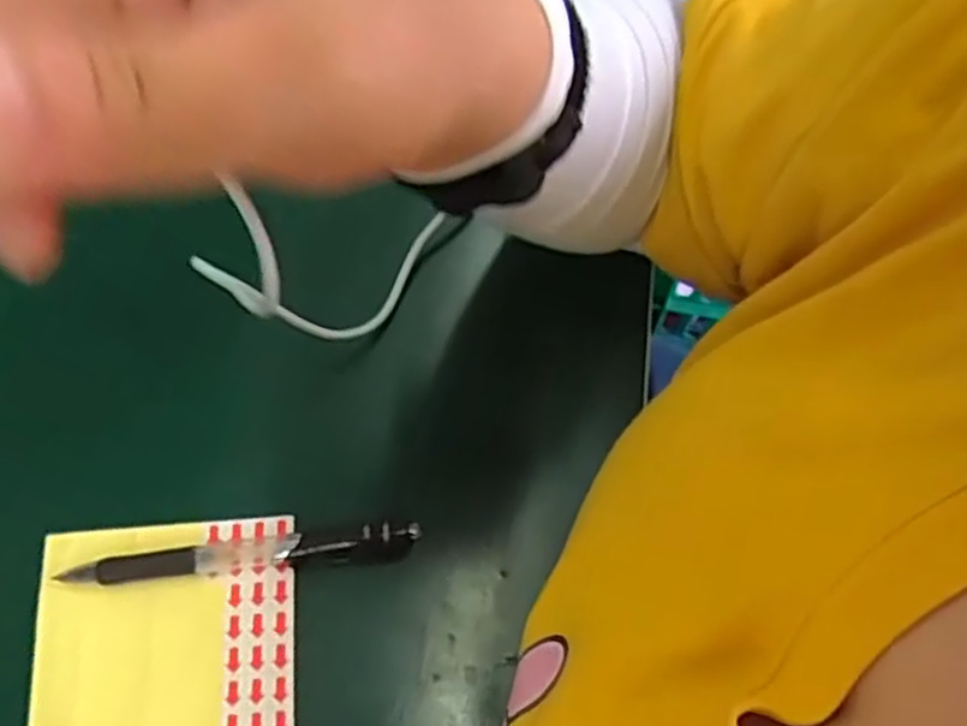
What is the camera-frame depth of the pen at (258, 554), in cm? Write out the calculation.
Opposite edges: (55, 577), (419, 540)
Actual span parallel to the image plane ≈ 14.3 cm
Span in the image = √((419 - 55)² + (577 - 540)²) = 366 px
Focal length ≈ 870 px
Distance from the camera = focal length · actual span / span in the image = 870 · 14.3 / 366 = 34.0 cm
